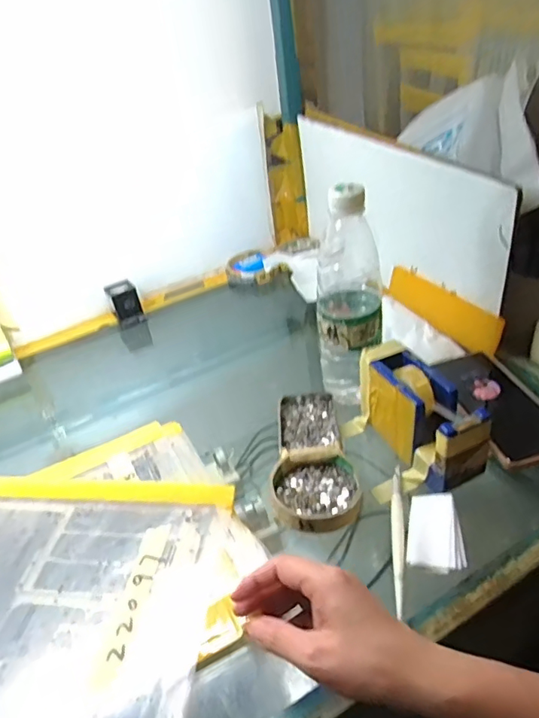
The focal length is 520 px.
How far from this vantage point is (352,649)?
0.988 ft

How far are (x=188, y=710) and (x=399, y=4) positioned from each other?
36.48 inches

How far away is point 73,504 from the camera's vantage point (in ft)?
1.634

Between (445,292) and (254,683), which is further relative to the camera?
(445,292)

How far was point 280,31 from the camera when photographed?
0.776 metres

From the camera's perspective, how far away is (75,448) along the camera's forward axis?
897mm

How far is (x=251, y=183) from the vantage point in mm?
873

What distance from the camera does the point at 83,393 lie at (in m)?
0.878

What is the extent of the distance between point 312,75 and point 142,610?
861mm

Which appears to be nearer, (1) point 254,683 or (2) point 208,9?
(1) point 254,683

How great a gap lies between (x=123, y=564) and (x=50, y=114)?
2.188 ft

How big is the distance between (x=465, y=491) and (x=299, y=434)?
0.323m

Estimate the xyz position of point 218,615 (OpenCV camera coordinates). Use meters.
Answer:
(-0.038, 0.192, 0.386)

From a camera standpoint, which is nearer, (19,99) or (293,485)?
(293,485)

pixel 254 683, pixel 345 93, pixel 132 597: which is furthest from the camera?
pixel 345 93

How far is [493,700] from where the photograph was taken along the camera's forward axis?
28.1cm

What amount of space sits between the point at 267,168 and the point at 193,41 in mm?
210

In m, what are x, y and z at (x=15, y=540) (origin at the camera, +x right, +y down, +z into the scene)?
(-0.231, 0.165, 0.474)

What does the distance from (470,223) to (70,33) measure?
24.21 inches

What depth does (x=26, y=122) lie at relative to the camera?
30.72 inches

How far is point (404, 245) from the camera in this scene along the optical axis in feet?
2.336

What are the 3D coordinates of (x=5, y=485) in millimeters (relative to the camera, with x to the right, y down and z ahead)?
(-267, 128, 529)

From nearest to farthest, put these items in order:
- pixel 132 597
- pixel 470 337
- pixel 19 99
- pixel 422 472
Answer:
1. pixel 132 597
2. pixel 422 472
3. pixel 470 337
4. pixel 19 99
